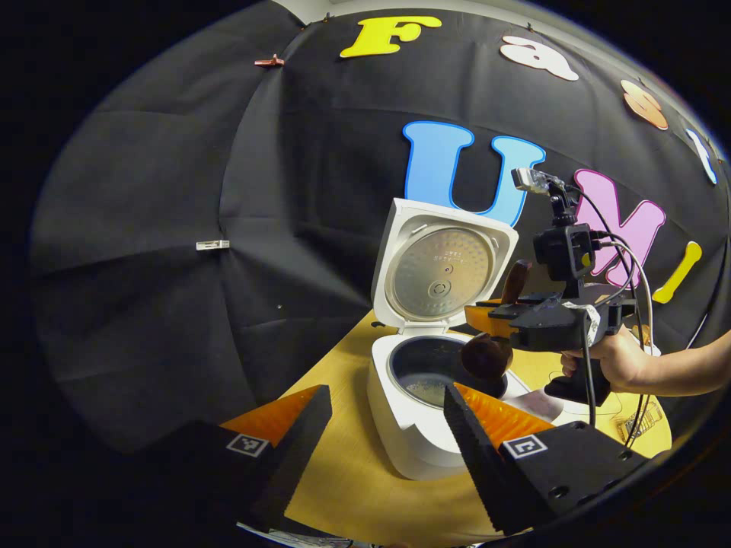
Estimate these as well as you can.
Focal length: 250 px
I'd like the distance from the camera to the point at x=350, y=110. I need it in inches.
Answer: 19.0
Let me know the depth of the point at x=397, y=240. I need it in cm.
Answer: 33.4
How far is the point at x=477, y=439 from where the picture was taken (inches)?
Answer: 2.8
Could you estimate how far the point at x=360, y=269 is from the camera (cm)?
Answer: 70.0
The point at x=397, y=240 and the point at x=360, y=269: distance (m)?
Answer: 0.373
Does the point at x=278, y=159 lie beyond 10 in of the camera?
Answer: yes
